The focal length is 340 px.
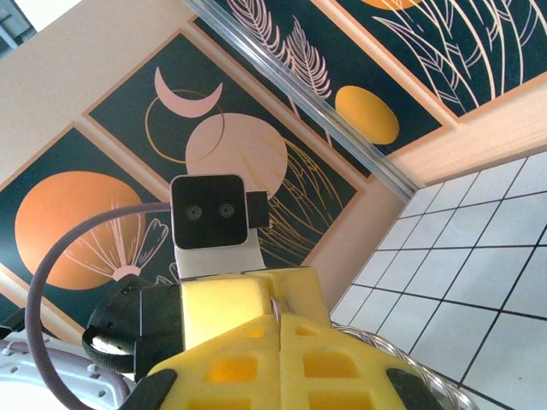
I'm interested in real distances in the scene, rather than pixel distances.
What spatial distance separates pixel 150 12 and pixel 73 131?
35.4cm

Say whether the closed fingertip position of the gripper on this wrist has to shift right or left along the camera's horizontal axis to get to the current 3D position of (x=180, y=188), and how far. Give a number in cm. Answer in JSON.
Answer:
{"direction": "left", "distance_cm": 5.4}

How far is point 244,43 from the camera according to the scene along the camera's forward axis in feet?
2.810

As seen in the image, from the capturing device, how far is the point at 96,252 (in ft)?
2.415

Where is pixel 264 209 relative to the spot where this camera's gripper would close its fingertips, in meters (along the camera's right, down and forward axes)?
(-0.007, -0.034, 0.115)

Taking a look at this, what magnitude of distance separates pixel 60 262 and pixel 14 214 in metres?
0.137

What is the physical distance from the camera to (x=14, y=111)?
73.0 centimetres

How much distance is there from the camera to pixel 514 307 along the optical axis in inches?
15.18

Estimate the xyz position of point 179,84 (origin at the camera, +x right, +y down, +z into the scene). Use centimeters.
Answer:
(-23.0, -30.4, 82.8)

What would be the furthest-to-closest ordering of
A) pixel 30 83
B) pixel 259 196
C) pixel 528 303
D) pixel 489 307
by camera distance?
pixel 30 83, pixel 489 307, pixel 528 303, pixel 259 196

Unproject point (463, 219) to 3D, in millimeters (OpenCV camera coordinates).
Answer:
(338, 20, 595)

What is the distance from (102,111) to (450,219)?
2.571ft

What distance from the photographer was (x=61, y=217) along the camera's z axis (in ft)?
2.390

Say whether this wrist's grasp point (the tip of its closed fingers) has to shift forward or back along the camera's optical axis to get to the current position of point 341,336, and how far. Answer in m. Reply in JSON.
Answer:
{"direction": "back", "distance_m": 0.018}

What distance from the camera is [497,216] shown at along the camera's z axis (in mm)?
526

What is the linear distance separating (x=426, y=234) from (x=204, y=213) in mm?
585

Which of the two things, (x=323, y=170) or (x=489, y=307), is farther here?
(x=323, y=170)

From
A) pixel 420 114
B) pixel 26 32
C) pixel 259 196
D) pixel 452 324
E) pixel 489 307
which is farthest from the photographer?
pixel 26 32

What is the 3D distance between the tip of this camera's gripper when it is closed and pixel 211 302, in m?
0.029

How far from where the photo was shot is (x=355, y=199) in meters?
0.885

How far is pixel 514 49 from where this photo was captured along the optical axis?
0.479 meters

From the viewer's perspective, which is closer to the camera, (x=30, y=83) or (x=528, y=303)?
(x=528, y=303)

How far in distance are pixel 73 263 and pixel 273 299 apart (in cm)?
76.2

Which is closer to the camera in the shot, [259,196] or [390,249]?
[259,196]

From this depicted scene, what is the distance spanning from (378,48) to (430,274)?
0.424 m

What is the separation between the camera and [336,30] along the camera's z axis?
2.182 ft

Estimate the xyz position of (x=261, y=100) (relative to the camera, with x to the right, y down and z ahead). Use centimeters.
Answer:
(-3.1, -27.9, 86.8)
